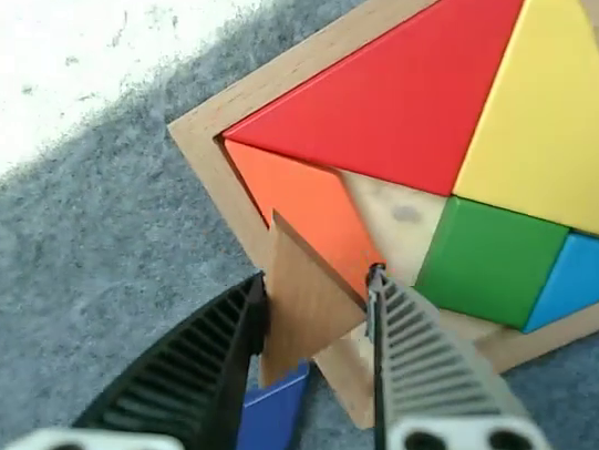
- straight-line distance the tan triangle at column 300, row 308 to point column 454, row 81: 7 centimeters.
- the tan triangle at column 300, row 308 depth: 12 centimeters.
- nearest pick (point column 390, row 36, point column 0, row 331): Point column 390, row 36.
- point column 124, row 392 camera range: 9 centimeters.
